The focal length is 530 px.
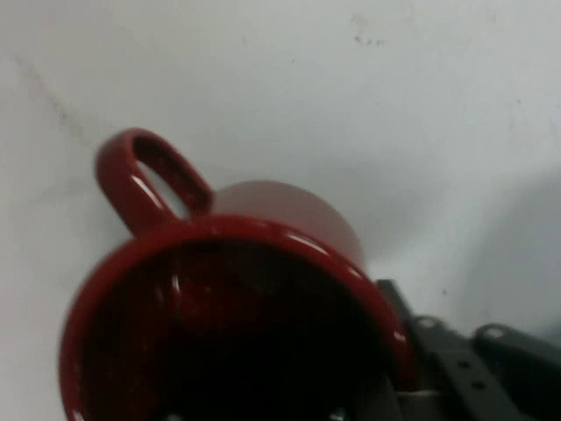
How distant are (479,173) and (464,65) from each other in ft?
0.136

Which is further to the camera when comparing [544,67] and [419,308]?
[419,308]

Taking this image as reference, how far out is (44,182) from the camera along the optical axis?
0.220m

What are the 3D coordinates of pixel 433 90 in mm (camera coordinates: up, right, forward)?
(45, 57, 201)

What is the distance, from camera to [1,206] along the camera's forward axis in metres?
0.224

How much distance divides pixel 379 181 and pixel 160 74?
0.313ft

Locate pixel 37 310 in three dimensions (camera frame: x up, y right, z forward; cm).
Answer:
(-4.4, -10.7, 23.4)

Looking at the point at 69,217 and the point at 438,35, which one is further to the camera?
the point at 69,217

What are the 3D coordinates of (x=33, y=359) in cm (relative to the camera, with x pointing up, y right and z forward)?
(-6.7, -11.1, 24.0)

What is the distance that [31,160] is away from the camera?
218mm

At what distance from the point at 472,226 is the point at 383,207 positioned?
36 millimetres

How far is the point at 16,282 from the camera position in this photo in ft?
0.759

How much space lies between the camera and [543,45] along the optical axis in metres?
0.194

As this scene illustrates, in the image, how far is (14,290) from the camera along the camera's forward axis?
23.2cm

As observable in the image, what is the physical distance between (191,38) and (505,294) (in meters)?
0.161

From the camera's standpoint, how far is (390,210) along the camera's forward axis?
21.3cm

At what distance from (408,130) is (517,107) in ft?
0.132

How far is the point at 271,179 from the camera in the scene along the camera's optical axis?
21.3 cm

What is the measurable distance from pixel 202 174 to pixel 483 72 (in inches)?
4.47

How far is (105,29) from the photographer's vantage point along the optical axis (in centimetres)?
20.4

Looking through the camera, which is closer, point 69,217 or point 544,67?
point 544,67
